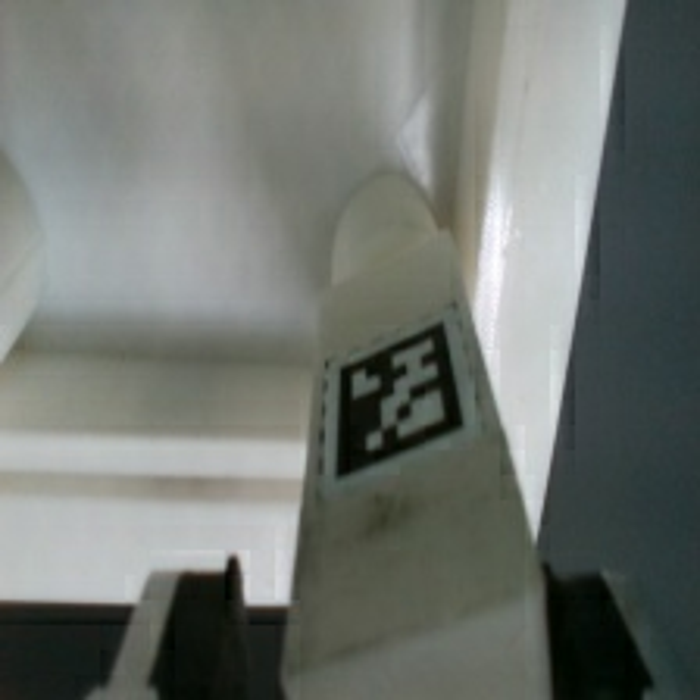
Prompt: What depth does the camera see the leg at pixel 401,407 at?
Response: The camera is 8.5 cm from the leg at pixel 401,407.

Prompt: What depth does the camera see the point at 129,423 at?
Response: The camera is 13.6 cm from the point at 129,423.

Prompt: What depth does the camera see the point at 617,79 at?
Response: The camera is 14.1 cm from the point at 617,79.

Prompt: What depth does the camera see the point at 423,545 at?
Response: The camera is 6.8 cm from the point at 423,545.

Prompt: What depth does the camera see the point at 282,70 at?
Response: The camera is 13.4 cm from the point at 282,70.

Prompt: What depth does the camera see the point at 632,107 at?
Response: The camera is 14.4 cm from the point at 632,107.

